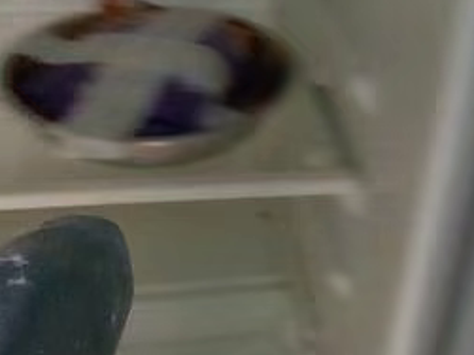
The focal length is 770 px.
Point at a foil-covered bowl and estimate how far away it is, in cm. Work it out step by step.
Location: (146, 82)
Edges: (5, 55), (268, 110)
Span in the image = √((268 - 5)² + (110 - 55)²) = 269 px
Actual span ≈ 15.1 cm
Depth = focal length × actual span / span in the image = 770 × 15.1 / 269 = 43.2 cm
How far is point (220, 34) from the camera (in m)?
0.455
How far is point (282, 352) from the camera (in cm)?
54.4
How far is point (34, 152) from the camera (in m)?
0.393
